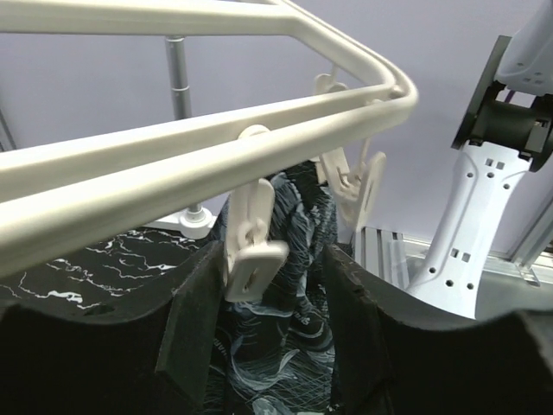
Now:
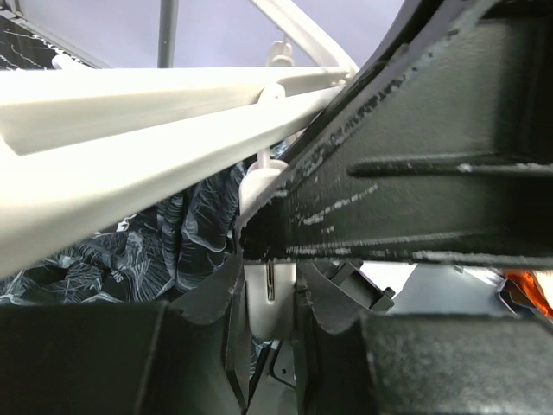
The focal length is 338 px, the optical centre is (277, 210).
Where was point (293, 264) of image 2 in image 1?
moved
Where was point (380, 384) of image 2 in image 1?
on the gripper
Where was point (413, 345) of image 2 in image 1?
on the gripper
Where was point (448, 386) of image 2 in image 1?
on the gripper
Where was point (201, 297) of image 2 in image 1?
on the gripper
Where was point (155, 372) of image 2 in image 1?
on the gripper
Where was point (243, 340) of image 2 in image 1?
on the gripper
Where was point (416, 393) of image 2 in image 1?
on the gripper
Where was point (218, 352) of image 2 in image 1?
on the gripper
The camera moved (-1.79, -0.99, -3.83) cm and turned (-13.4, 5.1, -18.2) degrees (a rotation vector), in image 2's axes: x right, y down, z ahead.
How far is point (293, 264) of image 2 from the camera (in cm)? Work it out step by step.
Same point in image 1: it moved, so can't triangulate
Estimated depth ≈ 9.9 cm
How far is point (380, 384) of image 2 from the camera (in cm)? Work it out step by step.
Same point in image 1: it moves with the camera, so can't triangulate
Estimated depth ≈ 3.0 cm
